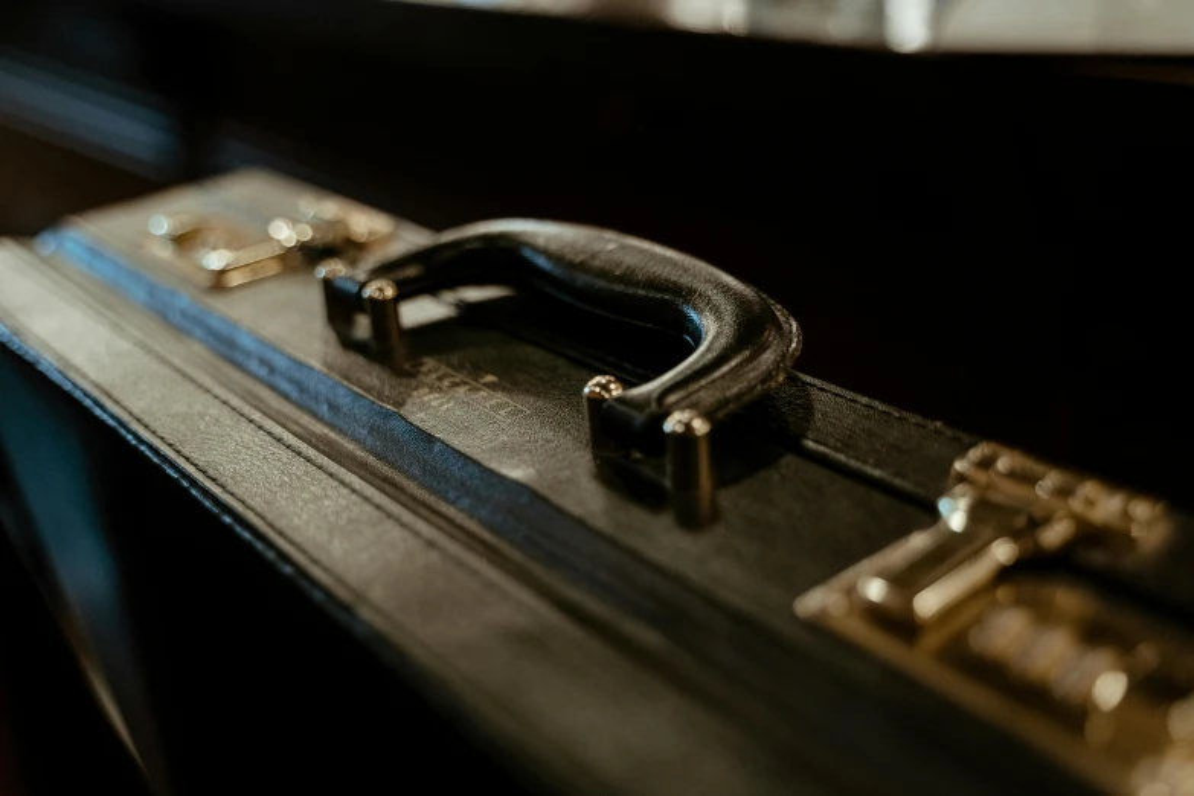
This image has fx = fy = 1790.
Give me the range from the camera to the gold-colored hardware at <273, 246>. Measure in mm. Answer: Approximately 542 mm
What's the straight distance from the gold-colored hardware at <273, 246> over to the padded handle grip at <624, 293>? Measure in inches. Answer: Approximately 6.0 in
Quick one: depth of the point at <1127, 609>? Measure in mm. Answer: Approximately 343 mm
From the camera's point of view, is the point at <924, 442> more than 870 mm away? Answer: Nope
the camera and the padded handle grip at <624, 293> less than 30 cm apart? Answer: Nope
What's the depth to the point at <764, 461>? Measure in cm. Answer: Approximately 39.6 cm
